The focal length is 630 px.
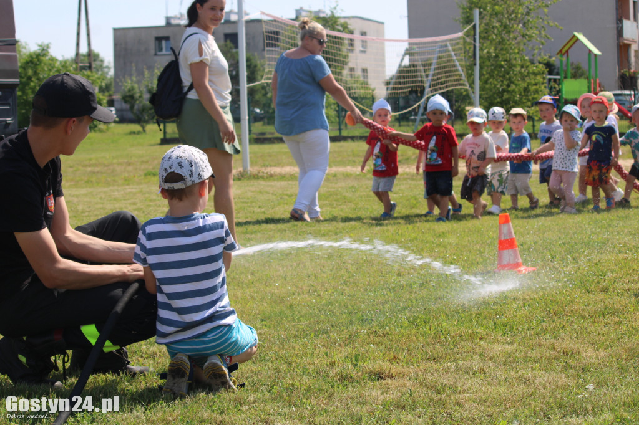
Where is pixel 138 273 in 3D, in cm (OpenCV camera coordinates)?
(-94, 32, 327)

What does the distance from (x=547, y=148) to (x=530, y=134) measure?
18.9 meters

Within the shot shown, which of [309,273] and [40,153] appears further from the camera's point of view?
[309,273]

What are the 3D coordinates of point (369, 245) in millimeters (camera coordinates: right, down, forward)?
(507, 341, 6434)

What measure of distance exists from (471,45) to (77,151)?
726 inches

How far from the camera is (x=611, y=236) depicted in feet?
19.9

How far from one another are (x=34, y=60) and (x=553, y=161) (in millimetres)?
30689

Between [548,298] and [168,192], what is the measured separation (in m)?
2.63

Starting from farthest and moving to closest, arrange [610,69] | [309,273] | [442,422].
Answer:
[610,69] → [309,273] → [442,422]

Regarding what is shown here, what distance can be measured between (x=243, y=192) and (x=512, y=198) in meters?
4.76

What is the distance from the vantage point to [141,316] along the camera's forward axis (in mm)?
3145

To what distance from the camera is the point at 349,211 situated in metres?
9.21

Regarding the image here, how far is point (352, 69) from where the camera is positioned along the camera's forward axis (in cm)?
2622

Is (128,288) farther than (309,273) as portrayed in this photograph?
No

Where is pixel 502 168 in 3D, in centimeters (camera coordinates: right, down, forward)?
(268, -65, 923)

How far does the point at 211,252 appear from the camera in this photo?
2.98 m

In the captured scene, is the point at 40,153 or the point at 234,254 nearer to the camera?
the point at 40,153

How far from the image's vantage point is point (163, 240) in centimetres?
295

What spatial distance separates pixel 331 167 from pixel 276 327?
13.6 metres

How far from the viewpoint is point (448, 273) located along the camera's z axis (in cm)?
513

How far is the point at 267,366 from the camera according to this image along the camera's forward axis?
10.9 feet

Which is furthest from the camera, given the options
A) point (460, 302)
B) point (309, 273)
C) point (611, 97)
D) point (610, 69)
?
point (610, 69)

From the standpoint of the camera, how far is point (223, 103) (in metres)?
5.91
